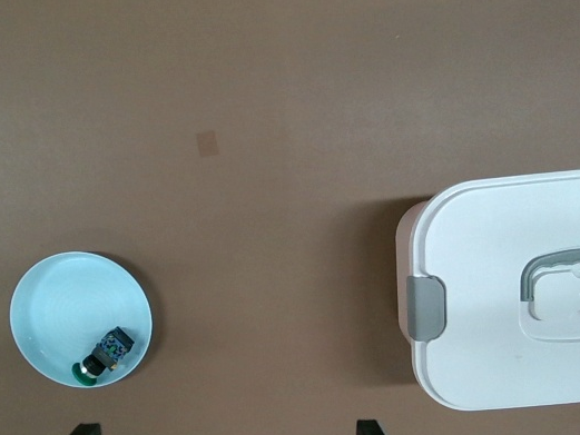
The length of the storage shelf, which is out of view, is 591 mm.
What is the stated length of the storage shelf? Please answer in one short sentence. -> The storage shelf is 591 mm long.
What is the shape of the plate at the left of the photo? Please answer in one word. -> Round
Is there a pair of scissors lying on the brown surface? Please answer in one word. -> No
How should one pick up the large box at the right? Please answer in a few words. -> Check the latches, then lift steadily.
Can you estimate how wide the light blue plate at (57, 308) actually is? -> The width across the light blue plate at (57, 308) works out to 7.4 inches.
